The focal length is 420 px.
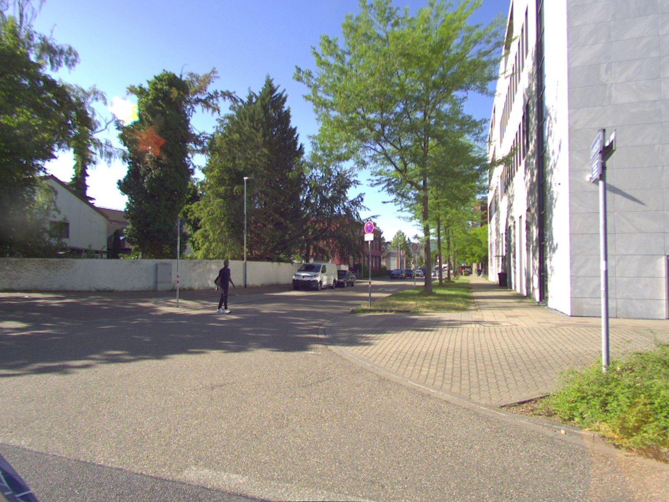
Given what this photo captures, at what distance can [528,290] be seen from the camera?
21.3 meters

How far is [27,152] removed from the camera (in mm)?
13157

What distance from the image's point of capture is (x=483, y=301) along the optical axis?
61.3 ft

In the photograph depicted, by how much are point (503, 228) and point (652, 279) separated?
2401 centimetres

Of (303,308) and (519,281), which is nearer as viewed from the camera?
(303,308)

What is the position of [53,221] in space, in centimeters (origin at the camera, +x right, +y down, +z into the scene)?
(-2262, -231, 3279)

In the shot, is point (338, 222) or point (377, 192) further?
point (338, 222)

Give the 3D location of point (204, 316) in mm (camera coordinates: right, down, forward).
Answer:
(-4183, 2042, 13251)

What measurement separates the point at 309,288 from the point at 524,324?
18.5 metres

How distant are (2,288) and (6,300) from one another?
14.6 ft

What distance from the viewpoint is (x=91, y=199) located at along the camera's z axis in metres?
40.6

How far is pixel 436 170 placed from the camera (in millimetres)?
16453

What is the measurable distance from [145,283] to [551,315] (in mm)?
18282

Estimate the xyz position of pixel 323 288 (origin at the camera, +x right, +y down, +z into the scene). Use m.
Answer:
(-0.84, 2.55, 29.08)

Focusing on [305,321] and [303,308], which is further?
[303,308]

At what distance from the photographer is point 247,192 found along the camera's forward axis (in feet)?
92.0

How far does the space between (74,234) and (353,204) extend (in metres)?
24.2

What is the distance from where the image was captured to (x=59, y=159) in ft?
45.9

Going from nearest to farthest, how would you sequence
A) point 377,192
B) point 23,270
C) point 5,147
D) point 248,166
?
1. point 5,147
2. point 23,270
3. point 248,166
4. point 377,192

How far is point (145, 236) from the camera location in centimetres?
2195

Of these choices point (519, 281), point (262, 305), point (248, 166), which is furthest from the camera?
point (248, 166)

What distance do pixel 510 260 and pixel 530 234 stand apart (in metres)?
9.40

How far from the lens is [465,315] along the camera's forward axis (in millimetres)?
12840
